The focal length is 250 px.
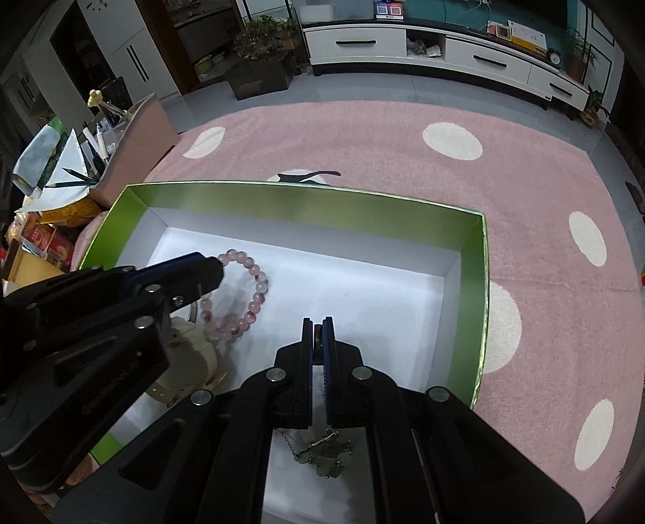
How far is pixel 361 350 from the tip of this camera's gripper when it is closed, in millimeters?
38

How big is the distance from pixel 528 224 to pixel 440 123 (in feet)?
0.523

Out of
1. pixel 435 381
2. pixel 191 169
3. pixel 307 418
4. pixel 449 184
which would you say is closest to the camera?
pixel 307 418

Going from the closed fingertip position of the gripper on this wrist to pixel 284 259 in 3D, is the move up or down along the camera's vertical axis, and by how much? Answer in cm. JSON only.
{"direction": "up", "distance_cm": 3.8}

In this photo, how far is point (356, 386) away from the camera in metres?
0.074

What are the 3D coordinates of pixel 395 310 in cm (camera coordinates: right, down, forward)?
(5.0, 3.2, 15.6)

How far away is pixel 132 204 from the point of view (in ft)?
0.599

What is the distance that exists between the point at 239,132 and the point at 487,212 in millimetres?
309

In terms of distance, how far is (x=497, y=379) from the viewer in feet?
0.394

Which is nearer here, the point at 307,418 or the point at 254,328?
the point at 307,418

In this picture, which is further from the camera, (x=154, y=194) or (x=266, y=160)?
(x=266, y=160)

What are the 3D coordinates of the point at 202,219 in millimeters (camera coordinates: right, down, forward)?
(-97, -35, 189)

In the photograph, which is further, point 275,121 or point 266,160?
point 275,121

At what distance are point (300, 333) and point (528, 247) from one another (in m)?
0.200

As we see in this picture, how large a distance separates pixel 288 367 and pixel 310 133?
25.8 cm

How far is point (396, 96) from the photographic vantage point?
3.451 ft

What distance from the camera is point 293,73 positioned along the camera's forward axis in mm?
1299

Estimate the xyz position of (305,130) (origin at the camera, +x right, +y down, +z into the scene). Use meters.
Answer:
(-0.016, -0.156, 0.267)

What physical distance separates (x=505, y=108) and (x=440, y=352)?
1.624 m

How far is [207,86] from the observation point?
1.761m

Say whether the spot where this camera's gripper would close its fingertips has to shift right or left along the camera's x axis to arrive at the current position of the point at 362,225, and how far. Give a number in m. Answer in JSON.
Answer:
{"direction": "right", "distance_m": 0.023}

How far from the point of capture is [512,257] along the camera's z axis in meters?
0.155

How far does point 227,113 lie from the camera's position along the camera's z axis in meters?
1.270

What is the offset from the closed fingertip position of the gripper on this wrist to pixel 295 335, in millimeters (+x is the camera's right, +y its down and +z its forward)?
(-17, 13, 32)

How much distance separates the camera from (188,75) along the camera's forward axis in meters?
1.714

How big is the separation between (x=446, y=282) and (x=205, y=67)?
3263 millimetres

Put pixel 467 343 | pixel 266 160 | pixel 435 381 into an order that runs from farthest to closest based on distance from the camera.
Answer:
1. pixel 266 160
2. pixel 435 381
3. pixel 467 343
